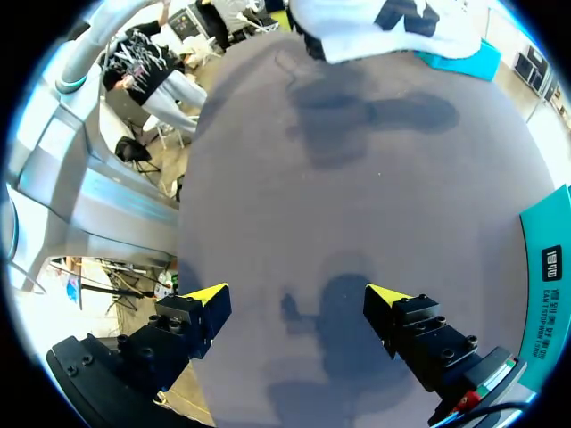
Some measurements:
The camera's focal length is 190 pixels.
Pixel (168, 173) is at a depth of 157.5 cm.
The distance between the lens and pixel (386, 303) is 8.3 cm.
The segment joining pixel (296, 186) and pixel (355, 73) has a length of 31.0 cm.
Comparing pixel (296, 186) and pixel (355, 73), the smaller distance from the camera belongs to pixel (296, 186).
